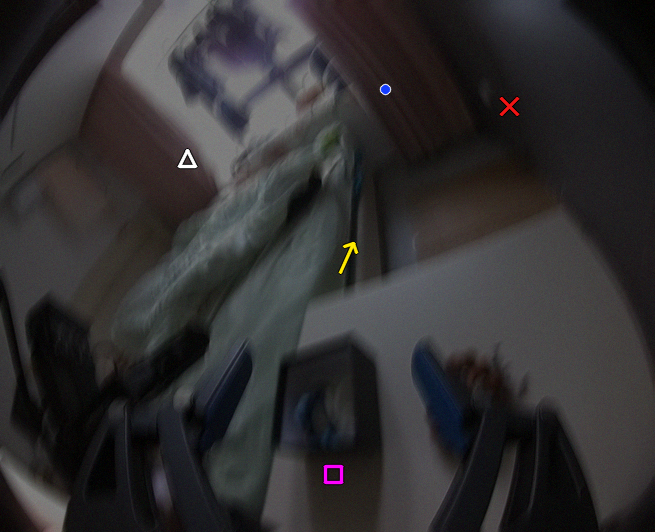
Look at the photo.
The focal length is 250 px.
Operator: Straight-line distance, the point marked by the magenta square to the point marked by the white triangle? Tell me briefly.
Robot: 206.0 cm
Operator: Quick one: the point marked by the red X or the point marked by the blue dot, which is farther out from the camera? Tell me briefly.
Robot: The point marked by the blue dot is deeper.
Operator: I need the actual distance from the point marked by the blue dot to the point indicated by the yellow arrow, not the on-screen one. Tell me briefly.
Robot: I get 104.5 cm.
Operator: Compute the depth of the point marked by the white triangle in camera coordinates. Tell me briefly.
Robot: Close to 153.2 cm.
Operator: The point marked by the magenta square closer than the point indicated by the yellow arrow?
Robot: Yep.
